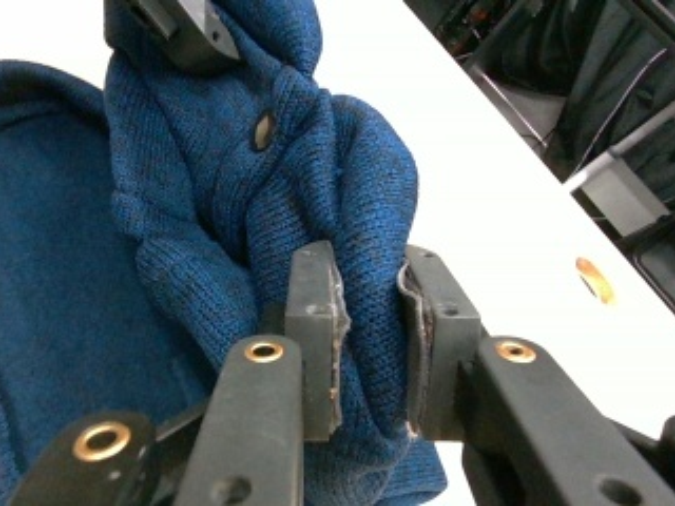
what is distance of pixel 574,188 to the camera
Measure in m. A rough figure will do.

Around 1.65m.

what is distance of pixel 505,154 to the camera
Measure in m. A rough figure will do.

Around 0.44m.

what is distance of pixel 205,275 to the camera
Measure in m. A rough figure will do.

Around 0.10m.

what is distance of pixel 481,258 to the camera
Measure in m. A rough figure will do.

Around 0.32m.

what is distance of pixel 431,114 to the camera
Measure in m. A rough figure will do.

Around 0.41m.

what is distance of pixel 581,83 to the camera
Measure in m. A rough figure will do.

Around 1.94m.

